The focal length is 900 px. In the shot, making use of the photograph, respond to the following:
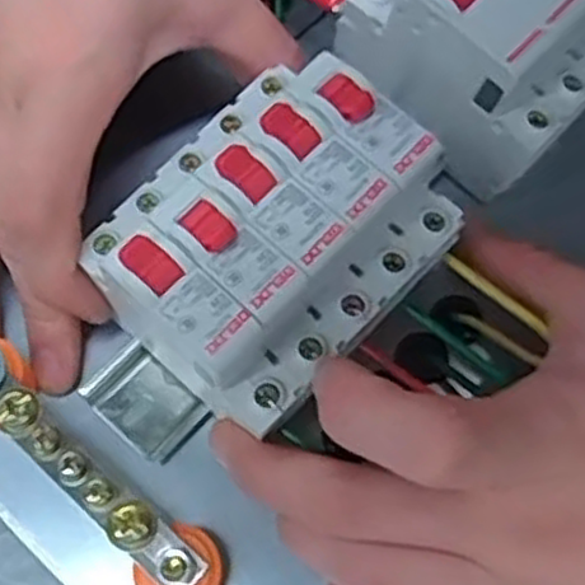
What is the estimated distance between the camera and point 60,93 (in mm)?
246

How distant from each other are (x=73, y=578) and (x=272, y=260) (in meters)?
0.128

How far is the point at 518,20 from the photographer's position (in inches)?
10.52

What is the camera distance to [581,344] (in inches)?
10.30

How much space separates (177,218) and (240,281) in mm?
25

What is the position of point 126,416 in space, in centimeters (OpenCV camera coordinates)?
(-5.4, 4.1, 28.8)

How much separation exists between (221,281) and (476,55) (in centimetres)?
10.2

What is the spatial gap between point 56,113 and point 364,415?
0.117 m

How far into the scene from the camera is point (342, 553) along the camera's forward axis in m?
0.233

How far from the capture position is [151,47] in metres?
0.271

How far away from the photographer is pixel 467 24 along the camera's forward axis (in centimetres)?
26.6

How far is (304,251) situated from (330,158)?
0.028 metres

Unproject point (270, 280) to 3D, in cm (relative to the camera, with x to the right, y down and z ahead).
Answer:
(-0.6, -0.3, 23.5)

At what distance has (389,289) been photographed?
26.1cm

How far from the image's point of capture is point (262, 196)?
24.4cm

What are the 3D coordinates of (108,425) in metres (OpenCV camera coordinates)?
(-0.060, 0.043, 0.286)

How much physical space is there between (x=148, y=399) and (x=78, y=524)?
4.6 cm

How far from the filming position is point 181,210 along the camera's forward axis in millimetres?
240
